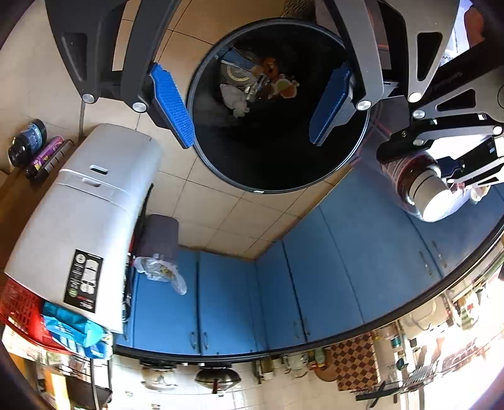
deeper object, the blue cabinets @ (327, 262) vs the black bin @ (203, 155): blue cabinets
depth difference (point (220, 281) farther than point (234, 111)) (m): 0.801
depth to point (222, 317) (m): 1.006
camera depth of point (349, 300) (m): 0.688
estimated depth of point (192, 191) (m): 0.951
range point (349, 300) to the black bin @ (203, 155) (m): 0.854
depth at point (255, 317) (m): 1.114
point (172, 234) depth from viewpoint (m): 1.003
